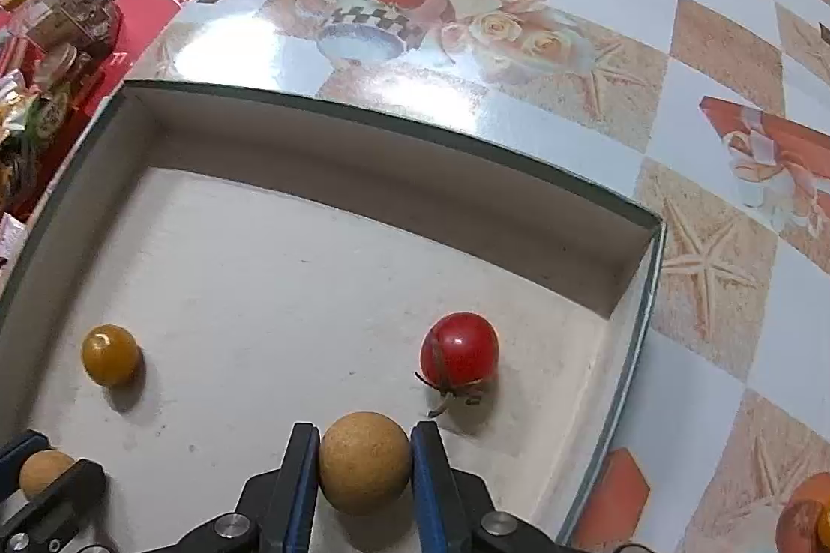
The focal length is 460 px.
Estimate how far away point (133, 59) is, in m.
0.510
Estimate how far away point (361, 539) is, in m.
0.131
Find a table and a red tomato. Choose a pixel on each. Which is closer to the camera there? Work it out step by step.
Table: pixel (710, 58), depth ≈ 14.3 cm
Red tomato: pixel (460, 349), depth ≈ 12.0 cm
Depths: 12.0 < 14.3
Closer: red tomato
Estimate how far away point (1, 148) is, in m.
0.404
